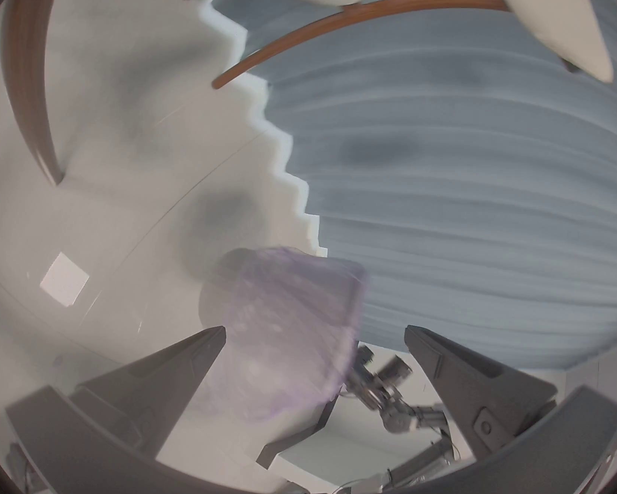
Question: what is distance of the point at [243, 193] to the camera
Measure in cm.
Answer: 52.3

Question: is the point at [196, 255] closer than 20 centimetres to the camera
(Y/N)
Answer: N.

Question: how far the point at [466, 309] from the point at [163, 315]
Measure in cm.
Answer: 127.7

